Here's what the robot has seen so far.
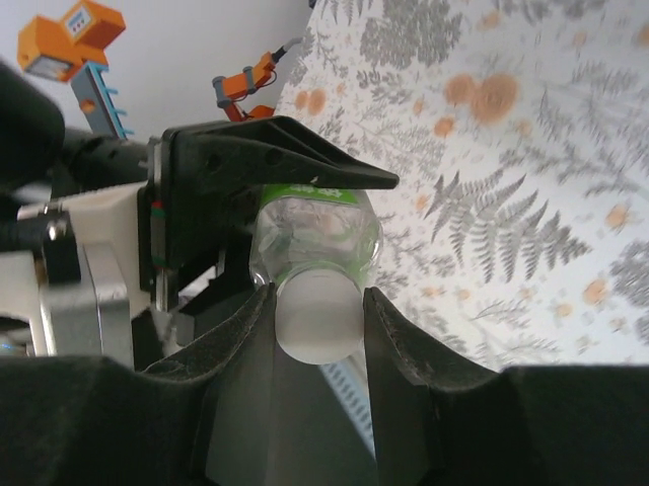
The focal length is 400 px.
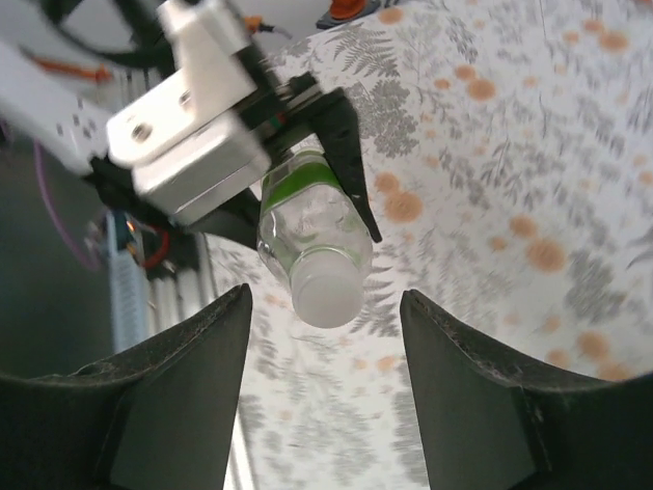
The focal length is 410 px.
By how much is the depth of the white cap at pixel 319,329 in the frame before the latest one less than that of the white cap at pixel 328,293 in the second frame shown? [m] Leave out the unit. 0.035
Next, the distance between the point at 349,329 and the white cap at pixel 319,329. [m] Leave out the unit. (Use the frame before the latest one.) 0.011
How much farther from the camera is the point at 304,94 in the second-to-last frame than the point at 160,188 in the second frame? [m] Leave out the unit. 0.479
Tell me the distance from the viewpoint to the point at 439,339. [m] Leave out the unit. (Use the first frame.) 0.404
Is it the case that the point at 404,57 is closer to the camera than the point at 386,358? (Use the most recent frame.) no
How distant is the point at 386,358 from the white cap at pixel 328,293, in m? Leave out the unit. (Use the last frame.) 0.289
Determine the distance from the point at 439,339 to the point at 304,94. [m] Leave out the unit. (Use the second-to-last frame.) 0.416
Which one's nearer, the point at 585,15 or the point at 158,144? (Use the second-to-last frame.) point at 158,144
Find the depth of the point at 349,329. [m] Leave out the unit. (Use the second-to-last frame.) 0.144
